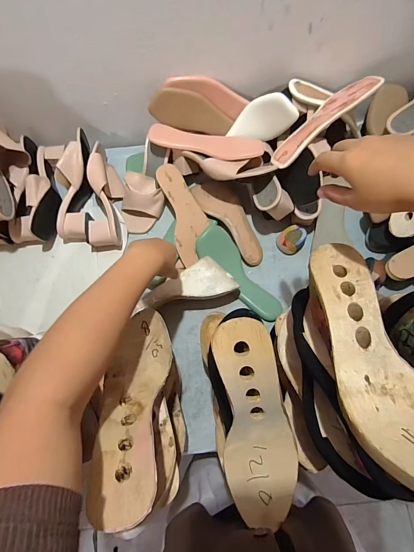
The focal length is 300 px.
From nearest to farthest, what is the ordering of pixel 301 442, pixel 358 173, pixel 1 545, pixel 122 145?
pixel 1 545 < pixel 358 173 < pixel 301 442 < pixel 122 145

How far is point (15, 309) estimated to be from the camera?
2.036ft

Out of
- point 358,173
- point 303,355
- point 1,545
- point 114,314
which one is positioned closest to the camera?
point 1,545

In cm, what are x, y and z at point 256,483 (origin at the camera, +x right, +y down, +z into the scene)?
(5.6, 23.8, 34.2)

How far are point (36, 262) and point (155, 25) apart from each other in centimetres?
50.0

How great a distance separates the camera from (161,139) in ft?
2.06

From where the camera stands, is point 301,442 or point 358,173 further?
point 301,442

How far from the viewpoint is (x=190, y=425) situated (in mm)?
560

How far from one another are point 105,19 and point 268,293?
549 millimetres

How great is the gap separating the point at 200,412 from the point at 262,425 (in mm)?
262

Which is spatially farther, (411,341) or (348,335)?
(411,341)

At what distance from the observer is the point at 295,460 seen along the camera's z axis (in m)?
0.34

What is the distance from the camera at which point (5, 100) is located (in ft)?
2.02

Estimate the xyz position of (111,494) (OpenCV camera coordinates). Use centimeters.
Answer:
(-8.2, 18.7, 25.5)

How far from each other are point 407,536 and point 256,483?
121.1 cm

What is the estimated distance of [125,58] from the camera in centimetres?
53.1

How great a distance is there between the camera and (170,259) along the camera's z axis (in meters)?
0.41

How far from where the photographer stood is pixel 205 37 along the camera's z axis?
20.37 inches

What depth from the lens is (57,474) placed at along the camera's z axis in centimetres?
18.8

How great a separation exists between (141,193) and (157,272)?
322 millimetres

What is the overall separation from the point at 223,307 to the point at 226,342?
0.32m

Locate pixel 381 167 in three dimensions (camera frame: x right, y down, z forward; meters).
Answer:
(0.147, -0.091, 0.252)

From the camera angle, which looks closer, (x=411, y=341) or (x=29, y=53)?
(x=411, y=341)
